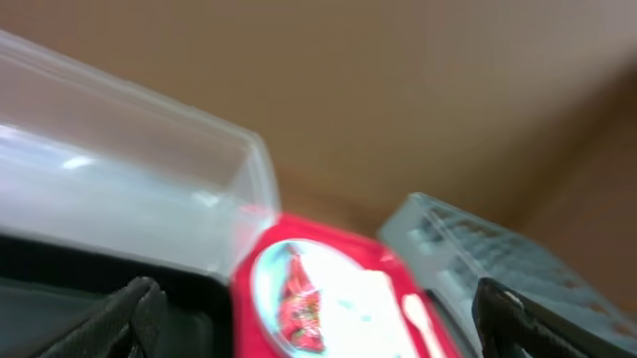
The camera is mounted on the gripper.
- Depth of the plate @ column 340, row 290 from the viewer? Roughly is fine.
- About 411mm from the camera.
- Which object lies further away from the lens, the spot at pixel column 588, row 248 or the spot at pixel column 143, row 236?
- The farther one is the spot at pixel column 588, row 248.
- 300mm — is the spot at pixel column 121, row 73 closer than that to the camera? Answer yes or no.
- no
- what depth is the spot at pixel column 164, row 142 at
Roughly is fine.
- About 391mm from the camera.
